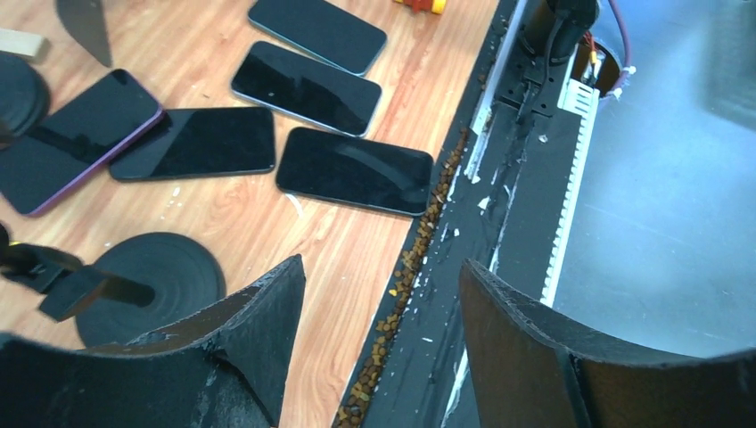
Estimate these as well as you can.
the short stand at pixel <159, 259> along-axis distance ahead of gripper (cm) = 9
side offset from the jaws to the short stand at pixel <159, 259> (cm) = 18 to the left
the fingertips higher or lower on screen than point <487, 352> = higher
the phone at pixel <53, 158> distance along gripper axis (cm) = 17
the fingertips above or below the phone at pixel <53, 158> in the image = below
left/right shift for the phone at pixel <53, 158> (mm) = 288 to the left
